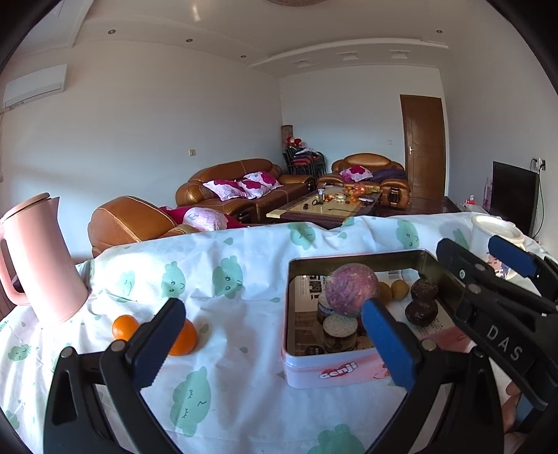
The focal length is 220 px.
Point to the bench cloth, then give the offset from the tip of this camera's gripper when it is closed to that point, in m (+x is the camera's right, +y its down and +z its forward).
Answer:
(223,279), offset (-0.069, 0.023, 0.161)

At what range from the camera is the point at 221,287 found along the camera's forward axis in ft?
0.934

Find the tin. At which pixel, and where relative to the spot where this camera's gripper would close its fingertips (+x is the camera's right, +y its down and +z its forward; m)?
[335,374], offset (0.049, 0.070, 0.007)

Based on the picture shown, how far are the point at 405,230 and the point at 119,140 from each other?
259.8cm

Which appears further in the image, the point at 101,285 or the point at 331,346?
the point at 101,285

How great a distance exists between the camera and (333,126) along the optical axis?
3.819m

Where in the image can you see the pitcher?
(38, 258)

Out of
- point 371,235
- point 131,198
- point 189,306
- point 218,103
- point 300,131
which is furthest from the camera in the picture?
point 300,131

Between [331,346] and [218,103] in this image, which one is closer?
[331,346]

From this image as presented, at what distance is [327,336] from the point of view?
0.559 ft

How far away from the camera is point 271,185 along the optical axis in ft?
9.883

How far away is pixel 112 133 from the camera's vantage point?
1.616m

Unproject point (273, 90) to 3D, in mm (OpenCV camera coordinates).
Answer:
(29, -3226, 3852)

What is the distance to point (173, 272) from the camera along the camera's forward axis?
29.8cm

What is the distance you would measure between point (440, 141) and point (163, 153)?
4.726 metres

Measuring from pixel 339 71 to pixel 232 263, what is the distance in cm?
477.2

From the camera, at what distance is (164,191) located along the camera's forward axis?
7.765 ft

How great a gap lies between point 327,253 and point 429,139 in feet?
14.577

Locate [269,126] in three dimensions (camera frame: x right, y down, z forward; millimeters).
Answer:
(-65, -2279, 3928)

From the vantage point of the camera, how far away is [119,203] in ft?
3.532
